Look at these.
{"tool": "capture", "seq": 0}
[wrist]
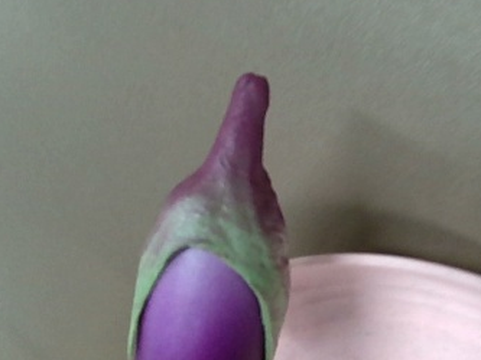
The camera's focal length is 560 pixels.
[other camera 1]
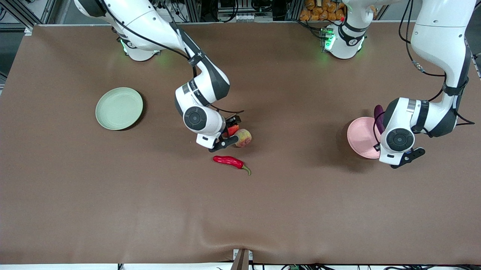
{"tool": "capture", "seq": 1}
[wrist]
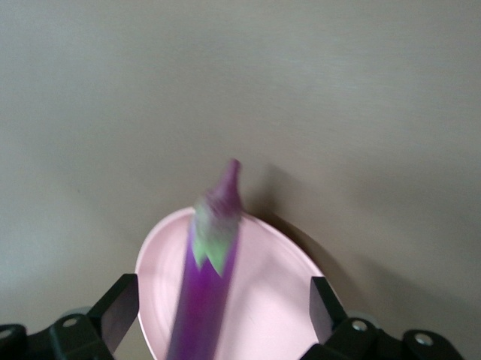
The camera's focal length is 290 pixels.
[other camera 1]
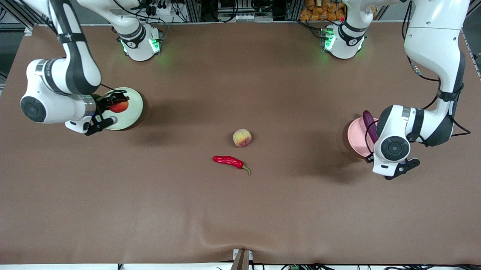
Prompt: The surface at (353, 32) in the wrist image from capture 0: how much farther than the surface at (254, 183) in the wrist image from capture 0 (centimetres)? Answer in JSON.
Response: {"estimate_cm": 4.9}

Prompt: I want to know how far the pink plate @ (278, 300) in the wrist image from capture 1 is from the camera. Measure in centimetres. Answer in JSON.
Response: {"estimate_cm": 22.7}

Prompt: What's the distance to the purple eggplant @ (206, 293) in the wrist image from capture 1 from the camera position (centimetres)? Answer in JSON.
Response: {"estimate_cm": 19.0}

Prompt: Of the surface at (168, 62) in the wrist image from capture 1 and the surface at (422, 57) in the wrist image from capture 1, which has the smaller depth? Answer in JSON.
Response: {"estimate": "surface at (422, 57) in the wrist image from capture 1"}

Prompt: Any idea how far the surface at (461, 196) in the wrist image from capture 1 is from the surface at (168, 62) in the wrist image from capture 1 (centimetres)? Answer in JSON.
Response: {"estimate_cm": 23.6}

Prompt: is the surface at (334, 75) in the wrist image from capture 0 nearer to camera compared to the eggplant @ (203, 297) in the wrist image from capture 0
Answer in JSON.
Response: {"estimate": false}

